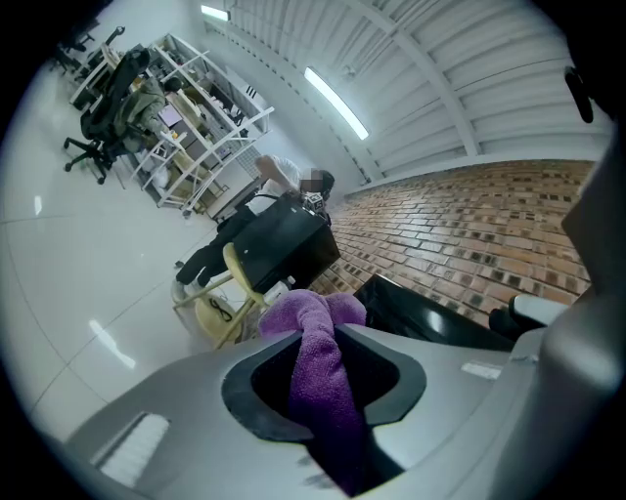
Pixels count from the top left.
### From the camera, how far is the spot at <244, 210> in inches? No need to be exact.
39

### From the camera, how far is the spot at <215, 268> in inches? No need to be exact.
41

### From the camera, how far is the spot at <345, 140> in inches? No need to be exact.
89

